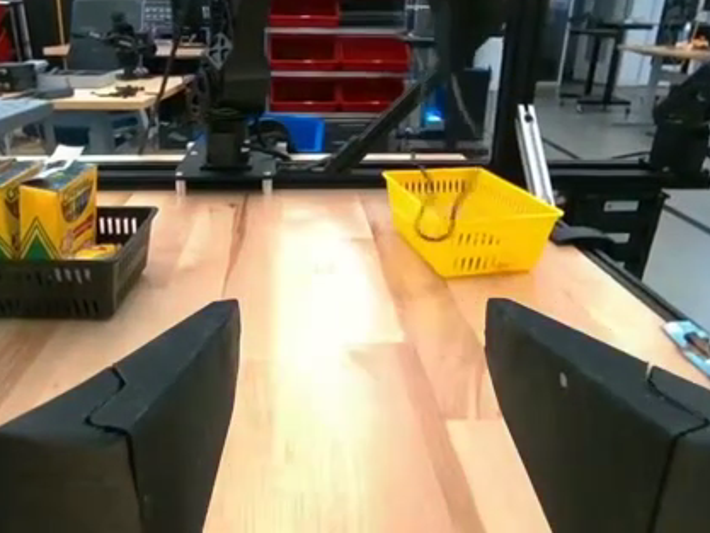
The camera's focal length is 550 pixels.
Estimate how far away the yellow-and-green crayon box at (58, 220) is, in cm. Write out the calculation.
True size: about 6.4 cm
Opposite edges: (58, 167), (58, 257)
Apparent size = 257 - 167 = 90 px
Distance from the camera = focal length * true size / apparent size = 550 * 6.4 / 90 = 39.1 cm
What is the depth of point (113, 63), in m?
2.334
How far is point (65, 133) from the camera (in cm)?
221.5
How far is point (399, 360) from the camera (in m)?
0.359
